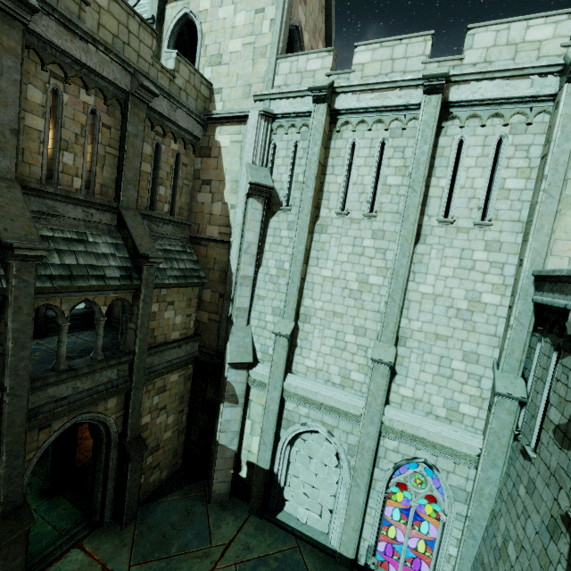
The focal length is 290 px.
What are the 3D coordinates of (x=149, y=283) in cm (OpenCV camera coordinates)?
(-434, -7, 911)

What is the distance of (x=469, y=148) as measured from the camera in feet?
27.5

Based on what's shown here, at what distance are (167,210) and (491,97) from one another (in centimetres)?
1101

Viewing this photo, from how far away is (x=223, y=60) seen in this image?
1147 centimetres

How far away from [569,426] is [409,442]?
4.16 meters

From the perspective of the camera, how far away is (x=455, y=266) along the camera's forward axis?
28.0 ft

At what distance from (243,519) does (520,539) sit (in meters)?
8.57

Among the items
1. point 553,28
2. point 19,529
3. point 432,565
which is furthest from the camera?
point 432,565

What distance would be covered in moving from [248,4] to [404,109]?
7635 mm

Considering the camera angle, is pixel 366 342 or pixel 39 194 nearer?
pixel 39 194

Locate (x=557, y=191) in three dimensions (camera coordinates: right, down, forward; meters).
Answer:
(6.84, -2.37, 7.19)

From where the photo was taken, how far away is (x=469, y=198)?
8.41m

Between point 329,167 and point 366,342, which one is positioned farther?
point 329,167

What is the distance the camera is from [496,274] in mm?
8133

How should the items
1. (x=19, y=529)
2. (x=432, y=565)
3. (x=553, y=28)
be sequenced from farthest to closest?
(x=432, y=565) > (x=553, y=28) > (x=19, y=529)

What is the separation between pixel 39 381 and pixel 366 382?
898 cm

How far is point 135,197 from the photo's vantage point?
373 inches

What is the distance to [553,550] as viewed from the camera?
16.8 feet

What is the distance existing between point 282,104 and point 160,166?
197 inches

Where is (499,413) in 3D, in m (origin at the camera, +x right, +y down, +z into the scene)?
(5.67, 3.40, 7.58)

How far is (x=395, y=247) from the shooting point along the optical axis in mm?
8727

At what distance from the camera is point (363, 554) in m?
9.40
